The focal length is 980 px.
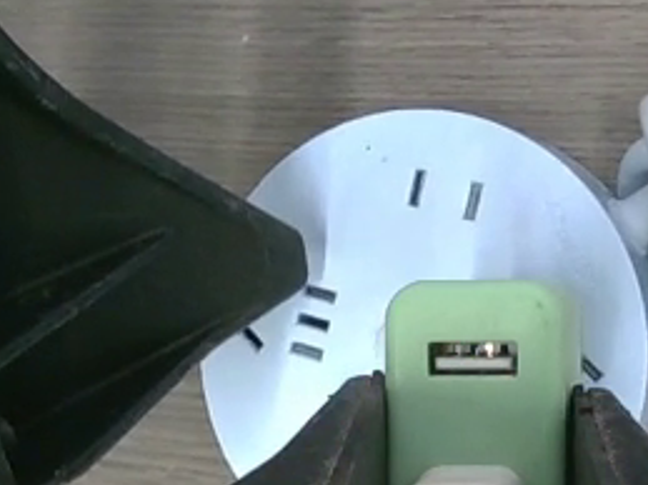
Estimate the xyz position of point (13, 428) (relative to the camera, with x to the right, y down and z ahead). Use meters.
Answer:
(-0.047, 0.029, 0.159)

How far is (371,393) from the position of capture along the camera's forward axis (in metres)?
0.140

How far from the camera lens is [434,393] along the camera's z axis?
0.133 meters

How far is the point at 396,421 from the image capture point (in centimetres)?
13.4

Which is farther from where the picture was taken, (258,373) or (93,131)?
(258,373)

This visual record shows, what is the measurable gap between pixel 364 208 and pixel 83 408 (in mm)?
72

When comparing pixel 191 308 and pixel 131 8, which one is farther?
pixel 131 8

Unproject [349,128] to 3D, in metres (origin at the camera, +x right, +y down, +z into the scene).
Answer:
(0.006, -0.024, 0.211)

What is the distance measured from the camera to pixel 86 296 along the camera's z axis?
16.3 centimetres

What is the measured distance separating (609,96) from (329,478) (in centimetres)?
14.6

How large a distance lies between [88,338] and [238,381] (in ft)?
0.186

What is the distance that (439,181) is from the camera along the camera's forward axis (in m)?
0.202

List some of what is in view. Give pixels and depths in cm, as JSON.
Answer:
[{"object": "green plug", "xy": [479, 383], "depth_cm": 13.2}]

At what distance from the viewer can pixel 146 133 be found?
0.876 feet

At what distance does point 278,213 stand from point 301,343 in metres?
0.028

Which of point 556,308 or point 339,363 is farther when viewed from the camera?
point 339,363

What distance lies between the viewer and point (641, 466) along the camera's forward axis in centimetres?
10.4

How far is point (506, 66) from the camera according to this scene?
232 millimetres
